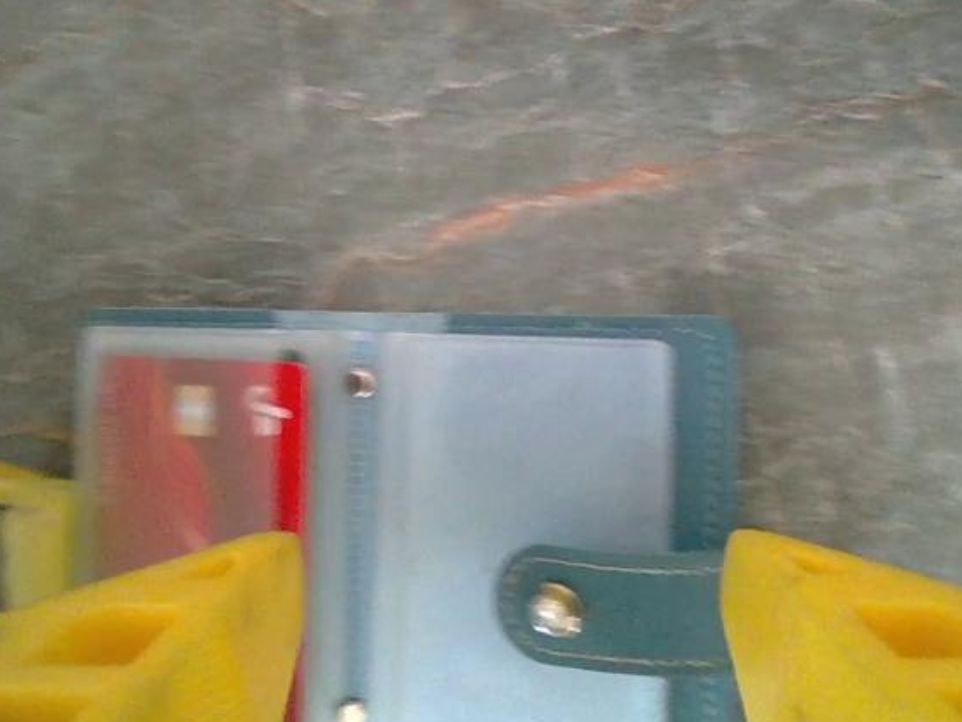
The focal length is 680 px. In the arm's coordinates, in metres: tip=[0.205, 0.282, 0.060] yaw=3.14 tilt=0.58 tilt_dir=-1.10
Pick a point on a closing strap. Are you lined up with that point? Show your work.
Closing strap: at (626, 610)
Where the gripper would land: (568, 501)
Error right in the picture ≈ 0.012 m
Error up in the picture ≈ -0.016 m
Picture right, in the arm's axes = (cos(yaw), sin(yaw)) = (cos(3.14), sin(3.14)) = (-1.000, 0.002)
Picture up, in the arm's axes = (-sin(yaw), cos(yaw)) = (-0.002, -1.000)
Move = error right * picture right + error up * picture up = 0.012 * (-1.000, 0.002) + (-0.016) * (-0.002, -1.000) = (-0.012, 0.016) m
Goal = tip + move = (0.205, 0.282) + (-0.012, 0.016) = (0.193, 0.298) m
Length of the move = sqrt((-0.012)^2 + 0.016^2) = 0.02000 m
Lined up (within 0.02 m)? 0.02000 >= 0.02, so no
